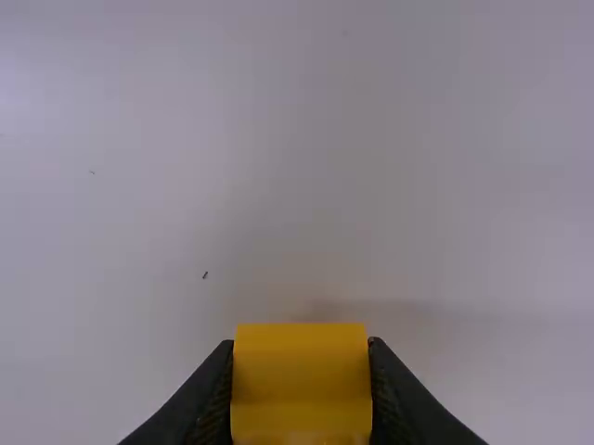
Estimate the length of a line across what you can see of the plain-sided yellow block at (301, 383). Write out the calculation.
Physical span ≈ 3.0 cm
Endpoints: (233, 383), (369, 383)
Span in the image = 369 - 233 = 136 px
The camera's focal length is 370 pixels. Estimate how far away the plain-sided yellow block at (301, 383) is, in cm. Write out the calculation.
Depth = focal length × physical span / span in the image = 370 × 3.0 / 136 = 8.2 cm
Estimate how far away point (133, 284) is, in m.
0.113
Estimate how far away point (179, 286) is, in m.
0.113
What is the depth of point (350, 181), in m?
0.104
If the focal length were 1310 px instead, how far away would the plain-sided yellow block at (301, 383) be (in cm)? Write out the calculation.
Depth = focal length × physical span / span in the image = 1310 × 3.0 / 136 = 28.9 cm
